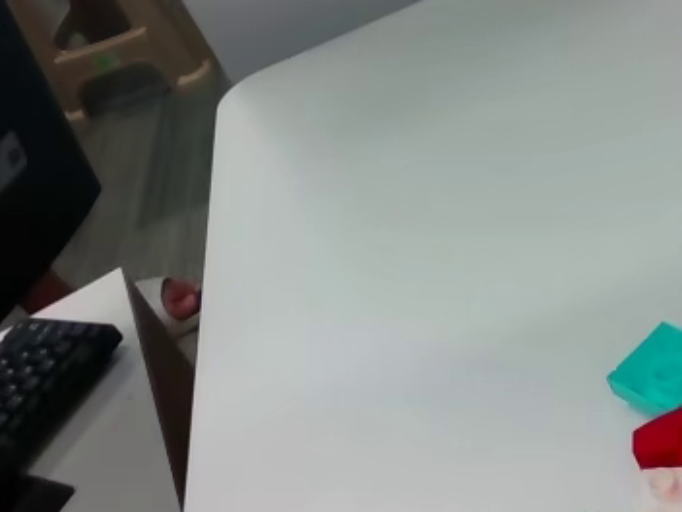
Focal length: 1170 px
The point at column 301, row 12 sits 30.3 inches from the camera.
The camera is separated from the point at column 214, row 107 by 97.1 inches.
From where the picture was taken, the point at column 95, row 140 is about 101.6 inches away.
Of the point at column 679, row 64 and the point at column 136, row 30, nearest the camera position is the point at column 679, row 64.
